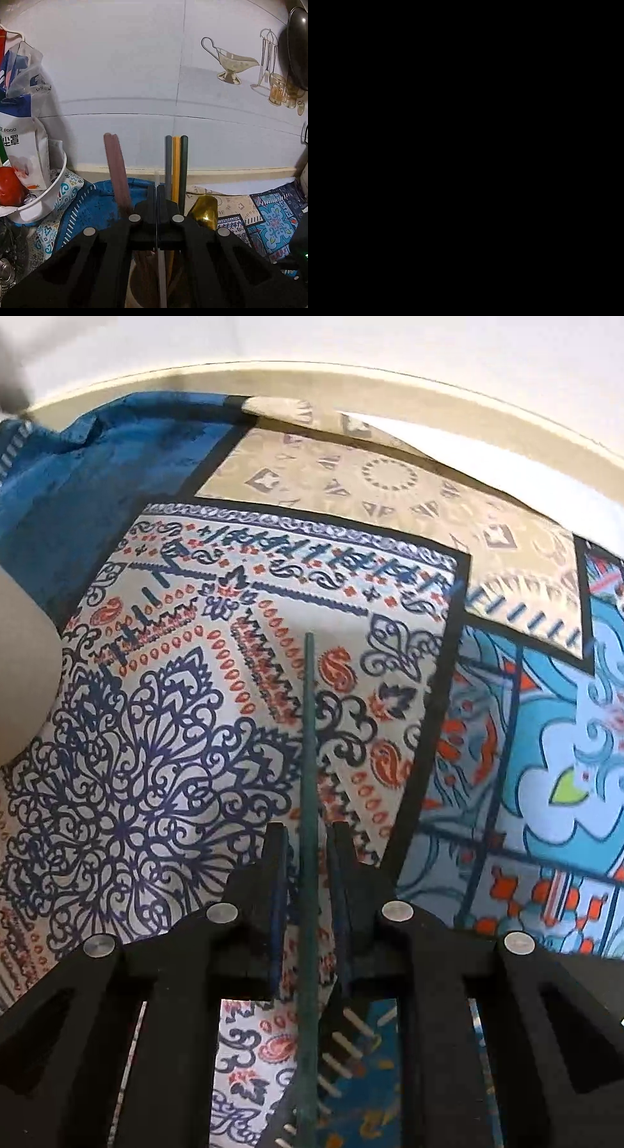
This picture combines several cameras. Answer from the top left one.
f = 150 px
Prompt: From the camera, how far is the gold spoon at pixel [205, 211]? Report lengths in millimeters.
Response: 128 millimeters

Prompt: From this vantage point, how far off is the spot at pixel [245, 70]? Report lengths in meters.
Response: 0.211 meters

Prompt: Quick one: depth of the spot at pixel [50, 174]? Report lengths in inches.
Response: 8.4 inches

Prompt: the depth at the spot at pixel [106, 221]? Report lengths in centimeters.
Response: 25.1 centimeters

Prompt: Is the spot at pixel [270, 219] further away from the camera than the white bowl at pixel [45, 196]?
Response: Yes

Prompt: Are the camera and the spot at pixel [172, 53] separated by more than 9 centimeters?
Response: Yes

